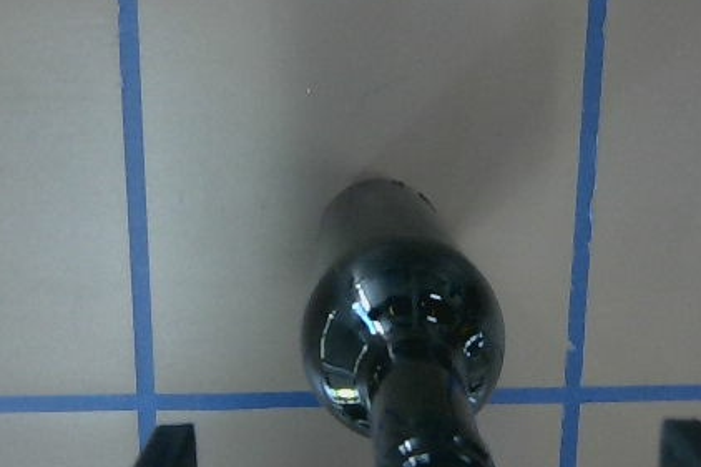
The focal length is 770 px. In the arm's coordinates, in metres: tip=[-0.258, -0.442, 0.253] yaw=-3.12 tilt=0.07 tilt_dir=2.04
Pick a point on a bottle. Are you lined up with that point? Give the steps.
Bottle: pixel (401, 319)
Spot straight below the gripper: (391, 287)
Offset right in the picture ≈ 0.003 m
Offset up in the picture ≈ -0.009 m
Picture right, in the arm's axes = (cos(yaw), sin(yaw)) = (cos(-3.12), sin(-3.12)) = (-1.000, -0.022)
Picture up, in the arm's axes = (-sin(yaw), cos(yaw)) = (0.022, -1.000)
Move = offset right * picture right + offset up * picture up = 0.003 * (-1.000, -0.022) + (-0.009) * (0.022, -1.000) = (-0.003, 0.009) m
New position = tip + move = (-0.258, -0.442) + (-0.003, 0.009) = (-0.261, -0.433) m
Distance to move = sqrt((-0.003)^2 + 0.009^2) = 0.009 m
Lined up (within 0.02 m)? 0.009 < 0.02, so yes
